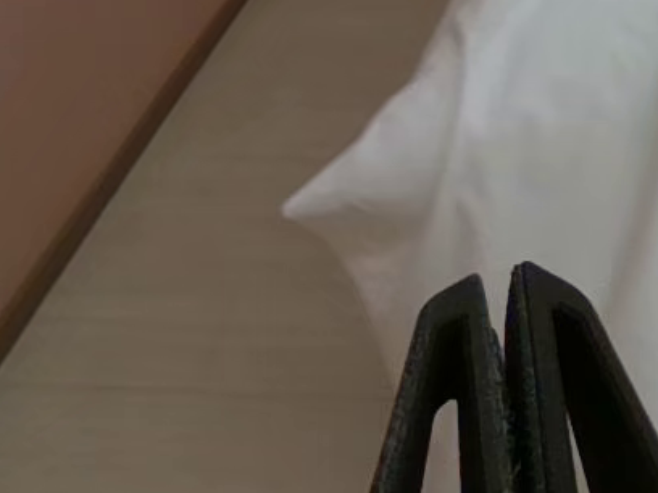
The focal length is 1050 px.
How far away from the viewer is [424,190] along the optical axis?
0.705 metres

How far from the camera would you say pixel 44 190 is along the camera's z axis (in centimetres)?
147.5

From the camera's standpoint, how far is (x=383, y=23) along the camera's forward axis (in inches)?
87.36

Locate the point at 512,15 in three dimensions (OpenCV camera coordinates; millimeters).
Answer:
(122, -150, 704)

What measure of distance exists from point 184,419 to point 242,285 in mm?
275

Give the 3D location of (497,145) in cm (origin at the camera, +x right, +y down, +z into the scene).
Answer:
(10.9, -6.3, 67.6)

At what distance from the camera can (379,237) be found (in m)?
0.753

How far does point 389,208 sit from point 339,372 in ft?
1.818

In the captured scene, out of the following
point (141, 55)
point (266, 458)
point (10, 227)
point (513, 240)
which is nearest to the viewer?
point (513, 240)

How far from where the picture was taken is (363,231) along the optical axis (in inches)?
29.97

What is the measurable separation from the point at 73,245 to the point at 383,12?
1000 mm

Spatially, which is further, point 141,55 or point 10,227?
point 141,55

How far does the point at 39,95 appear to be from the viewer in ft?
4.828

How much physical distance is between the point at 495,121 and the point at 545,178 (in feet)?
0.160

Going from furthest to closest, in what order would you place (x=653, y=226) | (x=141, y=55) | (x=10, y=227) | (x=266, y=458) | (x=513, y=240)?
(x=141, y=55) → (x=10, y=227) → (x=266, y=458) → (x=513, y=240) → (x=653, y=226)

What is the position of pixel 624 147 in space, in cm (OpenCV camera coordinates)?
(18.1, -5.9, 63.8)

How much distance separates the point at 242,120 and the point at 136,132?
189 mm

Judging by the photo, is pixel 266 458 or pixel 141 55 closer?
pixel 266 458

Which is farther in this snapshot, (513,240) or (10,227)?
(10,227)

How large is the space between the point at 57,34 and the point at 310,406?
675 millimetres

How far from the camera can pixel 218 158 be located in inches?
69.49

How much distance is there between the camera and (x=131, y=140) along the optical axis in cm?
178.4

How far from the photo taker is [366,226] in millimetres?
751
